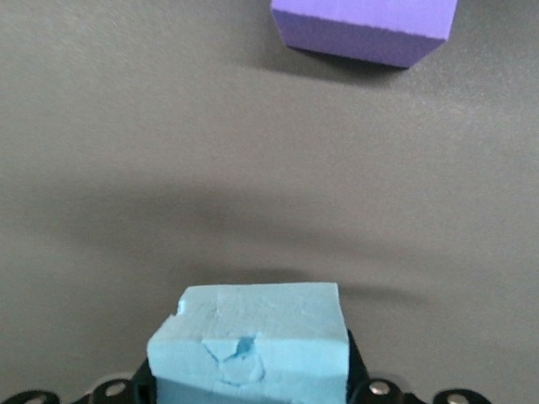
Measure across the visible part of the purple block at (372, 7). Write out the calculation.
Real span ≈ 6.3 cm
Edge pixels: (271, 7), (456, 7)
Span in the image = 456 − 271 = 185 px
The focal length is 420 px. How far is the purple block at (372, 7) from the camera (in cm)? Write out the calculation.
Distance from the camera = focal length × real span / span in the image = 420 × 6.3 / 185 = 14.3 cm
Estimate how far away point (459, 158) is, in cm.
20.4
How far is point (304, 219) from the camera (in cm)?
21.6
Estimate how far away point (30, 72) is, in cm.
21.7
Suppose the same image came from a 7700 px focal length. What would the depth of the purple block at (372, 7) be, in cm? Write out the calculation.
Distance from the camera = focal length × real span / span in the image = 7700 × 6.3 / 185 = 262.2 cm
